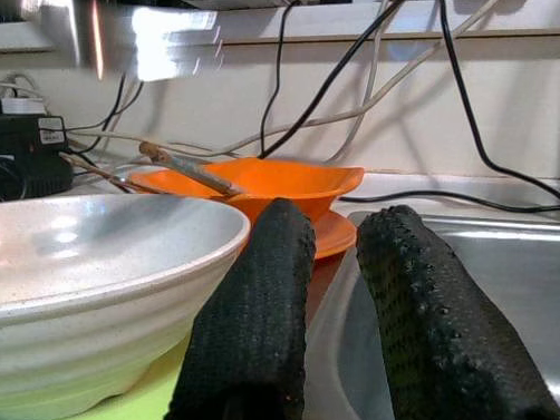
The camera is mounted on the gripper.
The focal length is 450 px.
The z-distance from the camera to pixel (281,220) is 87 mm.
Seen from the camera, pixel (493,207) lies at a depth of 512 mm.
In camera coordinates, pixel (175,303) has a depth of 157 mm.
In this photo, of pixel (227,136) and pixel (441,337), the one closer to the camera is pixel (441,337).
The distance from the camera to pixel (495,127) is 515 mm.
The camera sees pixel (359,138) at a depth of 567 mm.
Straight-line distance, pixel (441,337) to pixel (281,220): 37 mm.
